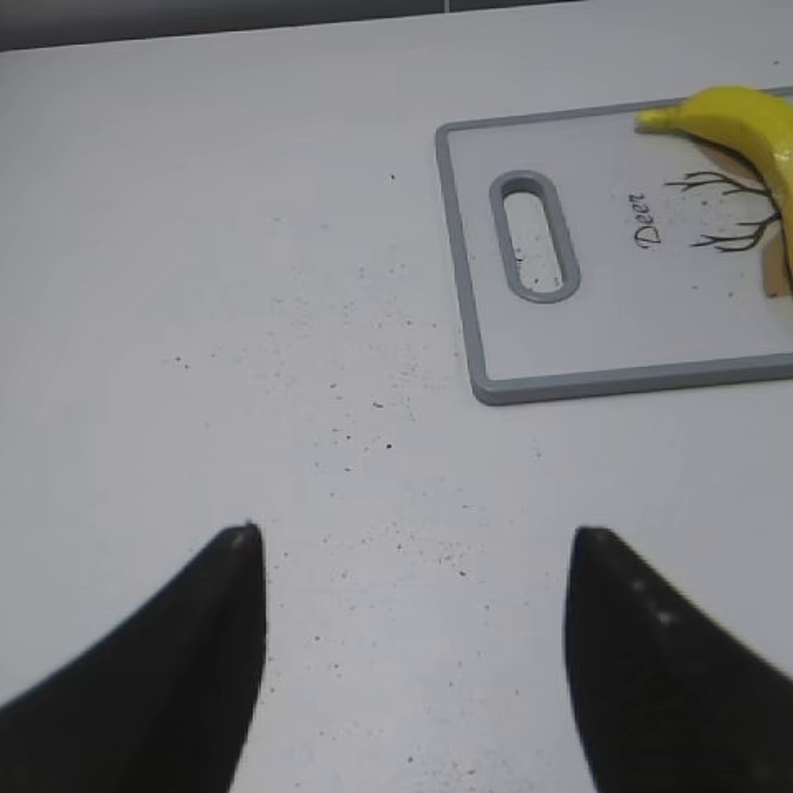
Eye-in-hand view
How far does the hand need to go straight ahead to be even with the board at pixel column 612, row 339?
29.7 centimeters

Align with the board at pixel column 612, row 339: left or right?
Right

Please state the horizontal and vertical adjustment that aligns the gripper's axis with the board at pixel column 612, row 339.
Right: 10.4 centimeters / down: 6.0 centimeters

